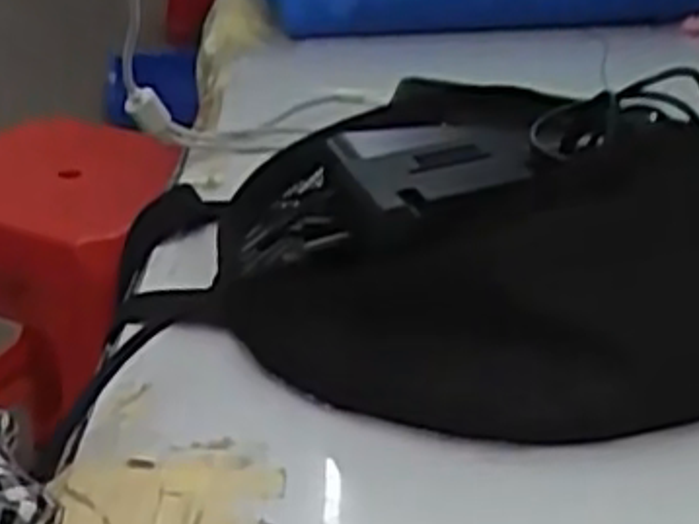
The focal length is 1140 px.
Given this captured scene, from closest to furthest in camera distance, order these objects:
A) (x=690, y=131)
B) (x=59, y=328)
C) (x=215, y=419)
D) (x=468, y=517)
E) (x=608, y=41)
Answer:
(x=468, y=517) < (x=215, y=419) < (x=690, y=131) < (x=608, y=41) < (x=59, y=328)

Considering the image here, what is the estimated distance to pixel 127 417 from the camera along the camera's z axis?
1.377ft

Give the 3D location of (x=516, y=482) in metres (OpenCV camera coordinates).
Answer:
(0.058, 0.077, 0.401)

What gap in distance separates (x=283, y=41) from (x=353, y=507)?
0.471m

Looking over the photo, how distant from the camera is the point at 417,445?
414mm

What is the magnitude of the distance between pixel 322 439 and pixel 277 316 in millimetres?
60

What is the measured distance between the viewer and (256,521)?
368 mm

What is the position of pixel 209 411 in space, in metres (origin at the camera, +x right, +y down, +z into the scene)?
(-0.052, 0.056, 0.425)

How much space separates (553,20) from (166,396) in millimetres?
521

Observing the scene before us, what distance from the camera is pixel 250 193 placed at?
570 mm

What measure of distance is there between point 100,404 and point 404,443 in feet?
0.362

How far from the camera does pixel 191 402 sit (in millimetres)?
436

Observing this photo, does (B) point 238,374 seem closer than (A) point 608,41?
Yes

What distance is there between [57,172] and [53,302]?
0.500ft

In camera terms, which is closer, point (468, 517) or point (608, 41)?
point (468, 517)

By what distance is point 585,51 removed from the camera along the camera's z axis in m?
0.815

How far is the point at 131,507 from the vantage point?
376 mm

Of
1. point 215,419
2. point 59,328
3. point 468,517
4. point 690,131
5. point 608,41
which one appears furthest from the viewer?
point 59,328

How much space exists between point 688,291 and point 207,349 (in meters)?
0.187

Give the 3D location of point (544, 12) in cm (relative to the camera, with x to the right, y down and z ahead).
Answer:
(13.9, -17.9, 82.7)

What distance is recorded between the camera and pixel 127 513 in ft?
1.227

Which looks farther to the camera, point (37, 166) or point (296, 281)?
point (37, 166)

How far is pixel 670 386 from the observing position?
1.373ft
